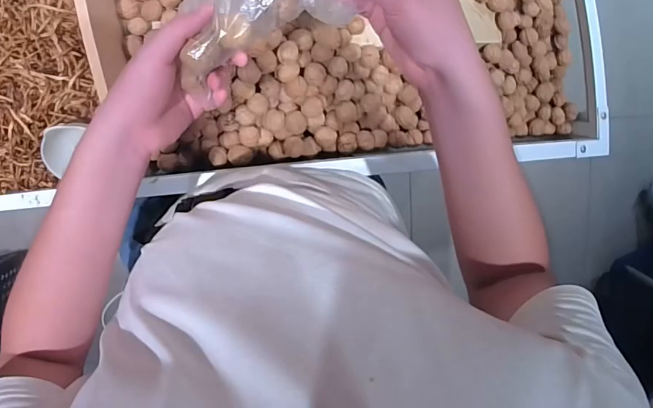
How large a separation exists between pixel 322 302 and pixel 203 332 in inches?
3.25

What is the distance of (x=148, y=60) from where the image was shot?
11.80 inches

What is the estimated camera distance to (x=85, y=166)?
1.043ft

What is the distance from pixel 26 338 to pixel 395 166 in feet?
1.582

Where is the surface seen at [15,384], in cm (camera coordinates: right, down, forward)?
(-23.0, 14.4, 26.2)

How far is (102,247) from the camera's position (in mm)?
346

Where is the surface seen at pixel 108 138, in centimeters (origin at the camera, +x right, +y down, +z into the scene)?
(-16.9, -5.1, 31.8)

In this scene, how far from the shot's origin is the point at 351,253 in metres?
0.312

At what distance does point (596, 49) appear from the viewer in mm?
589

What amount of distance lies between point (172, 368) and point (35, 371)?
16.8 centimetres

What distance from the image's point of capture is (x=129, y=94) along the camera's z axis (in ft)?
1.007

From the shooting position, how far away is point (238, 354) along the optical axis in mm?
264

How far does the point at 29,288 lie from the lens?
31.6 centimetres

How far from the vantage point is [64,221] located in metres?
0.318

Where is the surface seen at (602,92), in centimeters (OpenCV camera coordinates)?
(45.4, -16.8, 60.7)

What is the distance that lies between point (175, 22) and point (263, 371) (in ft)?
0.812
